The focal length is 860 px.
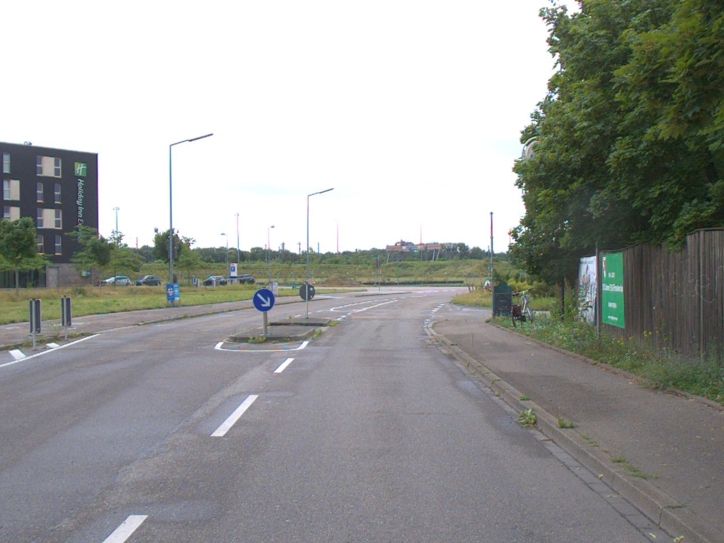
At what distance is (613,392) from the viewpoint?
10957mm

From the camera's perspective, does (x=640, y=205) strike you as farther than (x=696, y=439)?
Yes

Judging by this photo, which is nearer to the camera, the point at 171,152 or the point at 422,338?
the point at 422,338

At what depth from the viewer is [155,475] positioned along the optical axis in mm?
6857

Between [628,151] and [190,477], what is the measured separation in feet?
30.4

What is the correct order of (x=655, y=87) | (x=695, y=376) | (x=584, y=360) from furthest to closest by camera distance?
(x=584, y=360)
(x=695, y=376)
(x=655, y=87)

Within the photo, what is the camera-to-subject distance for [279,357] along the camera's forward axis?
17.9 meters

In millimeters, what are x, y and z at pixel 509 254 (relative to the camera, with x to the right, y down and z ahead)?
(4157, -468, 24211)

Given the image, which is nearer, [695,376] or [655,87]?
[655,87]

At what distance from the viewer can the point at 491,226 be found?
2848cm

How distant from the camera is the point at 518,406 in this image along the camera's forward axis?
10.6m

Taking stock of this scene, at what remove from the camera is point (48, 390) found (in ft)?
41.2

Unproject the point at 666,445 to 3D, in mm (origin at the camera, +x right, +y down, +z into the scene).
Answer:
(2675, 1457, 7494)

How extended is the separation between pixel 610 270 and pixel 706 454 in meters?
12.1

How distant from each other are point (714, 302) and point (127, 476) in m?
8.41

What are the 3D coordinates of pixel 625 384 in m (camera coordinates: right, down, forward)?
(3.61, 1.48, 11.68)

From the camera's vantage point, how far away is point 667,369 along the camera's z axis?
11.0 metres

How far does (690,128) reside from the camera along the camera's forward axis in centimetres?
645

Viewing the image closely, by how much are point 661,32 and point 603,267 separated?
14.0 meters

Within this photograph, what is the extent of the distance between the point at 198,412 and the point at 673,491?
586 centimetres

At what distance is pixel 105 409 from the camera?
10483mm

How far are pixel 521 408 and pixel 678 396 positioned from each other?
1.92m

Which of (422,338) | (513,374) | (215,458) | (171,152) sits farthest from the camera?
(171,152)
